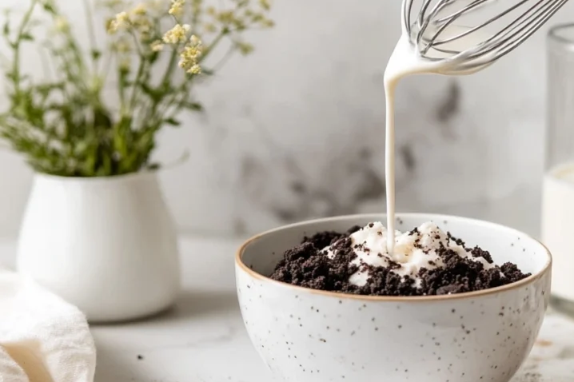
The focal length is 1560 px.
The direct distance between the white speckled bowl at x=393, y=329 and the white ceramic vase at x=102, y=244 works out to 20.5 centimetres.
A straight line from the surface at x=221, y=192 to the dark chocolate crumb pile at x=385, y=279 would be 29.0 centimetres long.
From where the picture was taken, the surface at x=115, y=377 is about 68.1 centimetres away.
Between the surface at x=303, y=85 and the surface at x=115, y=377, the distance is 23.9 centimetres.
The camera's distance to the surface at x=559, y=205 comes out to 76.5 centimetres.
